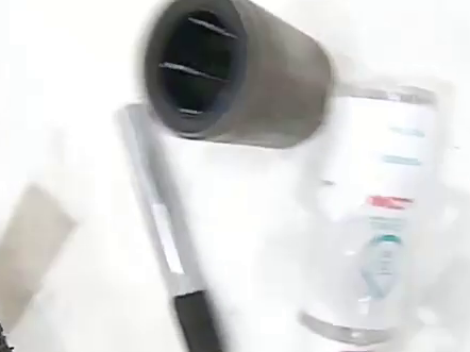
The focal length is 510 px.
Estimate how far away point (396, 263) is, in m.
0.190
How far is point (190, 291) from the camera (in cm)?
25.9
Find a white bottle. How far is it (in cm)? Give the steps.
Location: (376, 168)
Edges: (314, 222), (412, 237)
Size in pixels = √((412 - 314)² + (237 - 222)²) = 99 px
Actual size ≈ 3.7 cm
Depth = focal length · actual size / size in pixels = 510 · 3.7 / 99 = 19.1 cm
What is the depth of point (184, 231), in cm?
26.7
